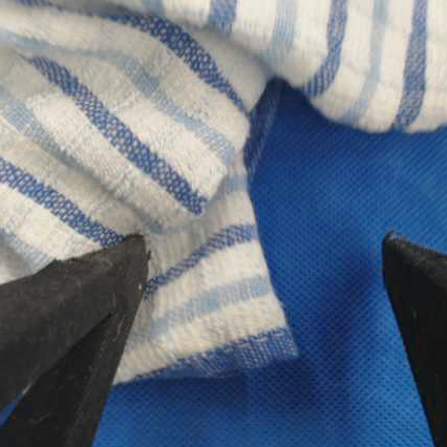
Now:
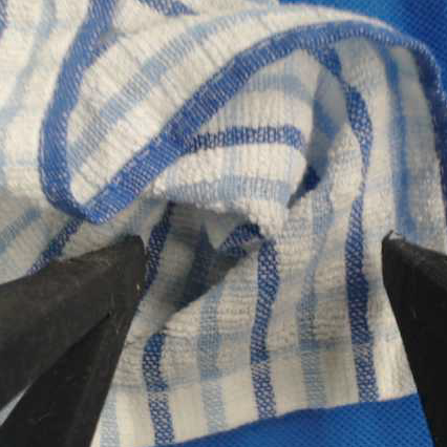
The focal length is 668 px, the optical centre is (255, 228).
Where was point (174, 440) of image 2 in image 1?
out of view
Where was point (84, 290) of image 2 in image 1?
on the gripper
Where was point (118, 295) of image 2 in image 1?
on the gripper
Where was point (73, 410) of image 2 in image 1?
on the gripper
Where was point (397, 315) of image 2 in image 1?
on the gripper
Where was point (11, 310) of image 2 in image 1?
on the gripper
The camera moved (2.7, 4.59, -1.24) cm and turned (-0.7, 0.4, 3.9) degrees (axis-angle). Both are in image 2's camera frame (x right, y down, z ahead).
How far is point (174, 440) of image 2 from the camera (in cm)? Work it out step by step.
Match in image 1: out of view, so can't triangulate
Depth by eye ≈ 17.5 cm
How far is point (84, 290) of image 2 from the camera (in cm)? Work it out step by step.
Match in image 1: it moves with the camera, so can't triangulate
Depth by eye ≈ 12.4 cm
